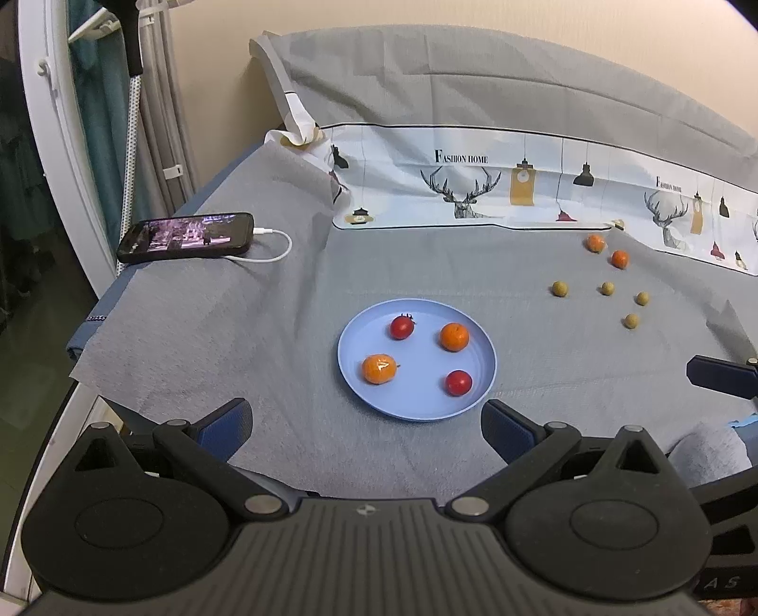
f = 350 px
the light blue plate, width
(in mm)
201 millimetres.

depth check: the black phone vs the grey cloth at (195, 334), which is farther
The black phone.

